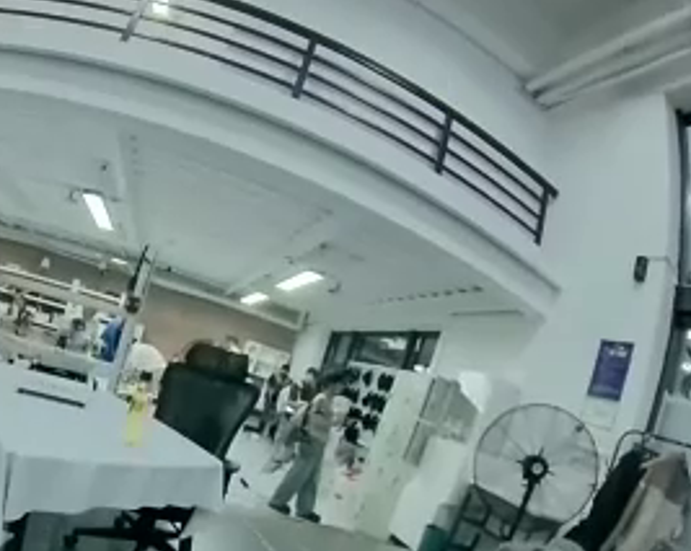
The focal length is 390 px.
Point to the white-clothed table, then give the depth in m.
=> (60, 456), 0.57 m
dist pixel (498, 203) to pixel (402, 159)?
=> Around 1.23 m.
